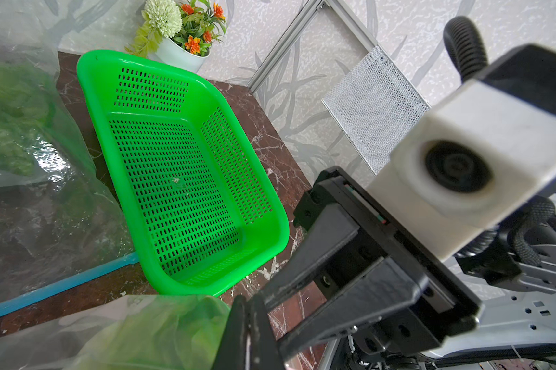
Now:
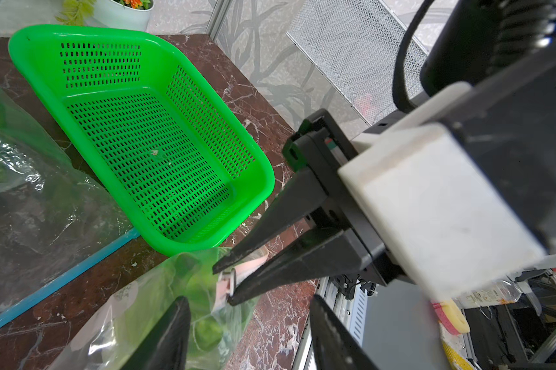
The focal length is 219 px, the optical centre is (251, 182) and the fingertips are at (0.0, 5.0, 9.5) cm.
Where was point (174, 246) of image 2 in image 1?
[169, 284]
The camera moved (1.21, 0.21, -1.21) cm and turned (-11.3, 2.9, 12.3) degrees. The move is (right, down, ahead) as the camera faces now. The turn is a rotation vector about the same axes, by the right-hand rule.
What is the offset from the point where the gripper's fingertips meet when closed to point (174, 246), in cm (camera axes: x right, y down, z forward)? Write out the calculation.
In image 1: (169, 284)
Lens distortion: small
Without the rotation = (169, 284) rotated by (11.3, -2.9, -12.3) degrees = (181, 252)
Disparity in x = 181 - 174 = 7 px, too small to triangulate
Estimated depth ≈ 25.7 cm
Right of the camera ≈ -9.0 cm
Down from the camera ≈ 7.1 cm
From the fingertips = (right, down, depth) - fingertips = (-9.0, 7.1, 25.7) - (0.0, 5.0, 9.5) = (-9.0, 2.1, 16.2) cm
Between the fingers? no
